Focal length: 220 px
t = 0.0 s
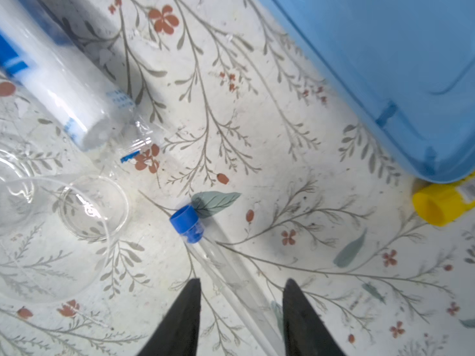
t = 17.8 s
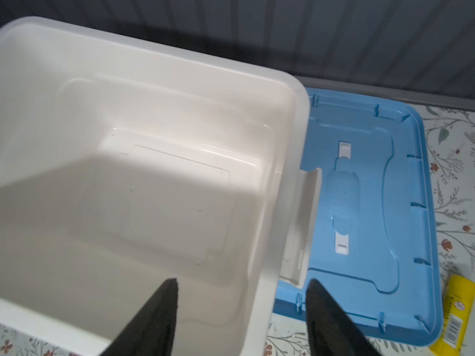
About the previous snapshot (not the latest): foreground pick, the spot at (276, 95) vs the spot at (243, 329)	spot at (276, 95)
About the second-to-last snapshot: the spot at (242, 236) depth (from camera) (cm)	15.2
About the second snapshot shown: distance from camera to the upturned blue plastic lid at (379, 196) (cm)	32.9
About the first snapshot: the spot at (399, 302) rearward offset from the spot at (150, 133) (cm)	6.0
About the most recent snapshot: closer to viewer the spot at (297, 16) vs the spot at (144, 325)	spot at (144, 325)
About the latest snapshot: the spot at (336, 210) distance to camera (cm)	32.6
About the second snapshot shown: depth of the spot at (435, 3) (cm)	27.1
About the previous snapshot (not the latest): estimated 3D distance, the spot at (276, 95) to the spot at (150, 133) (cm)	8.0
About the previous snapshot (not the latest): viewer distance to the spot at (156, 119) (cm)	13.2
